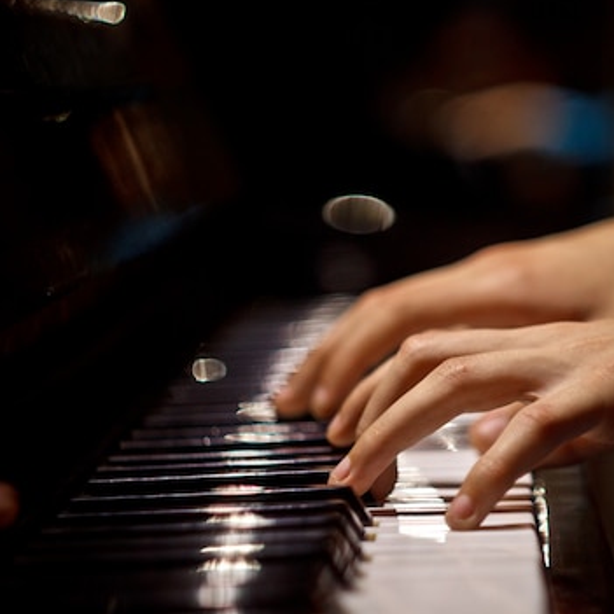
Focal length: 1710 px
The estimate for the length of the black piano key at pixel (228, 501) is 9.0 centimetres.
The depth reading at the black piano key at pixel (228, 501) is 52.2 centimetres.
